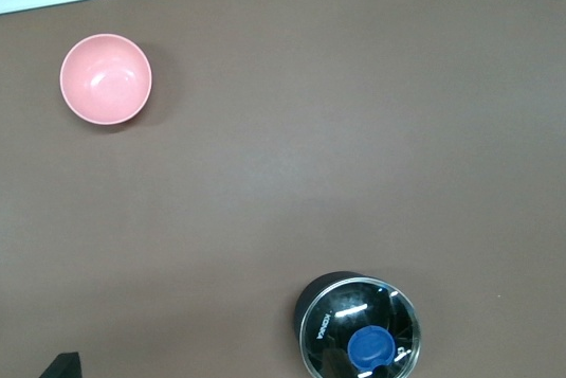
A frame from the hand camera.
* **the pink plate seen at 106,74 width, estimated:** 5.4 inches
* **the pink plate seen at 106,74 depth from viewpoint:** 25.4 inches
